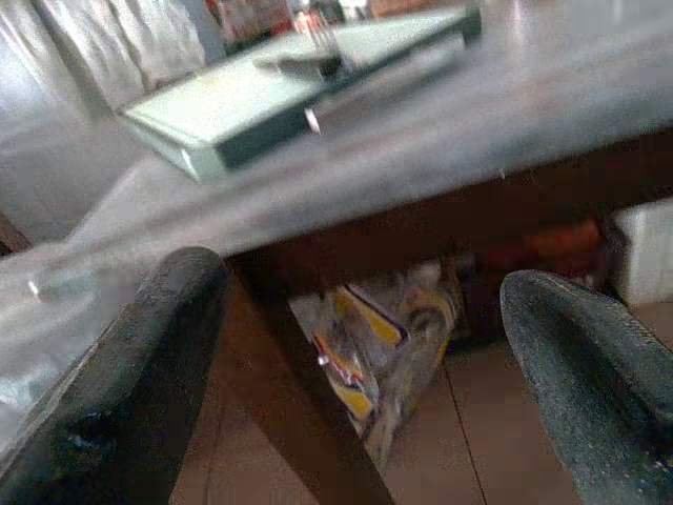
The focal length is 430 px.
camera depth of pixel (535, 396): 8.9 centimeters
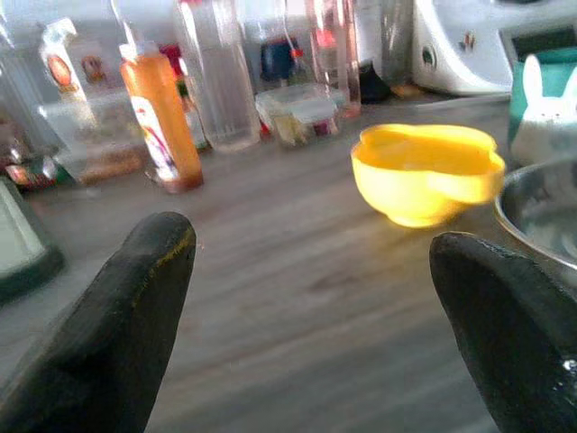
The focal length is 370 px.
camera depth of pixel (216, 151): 55.8 centimeters
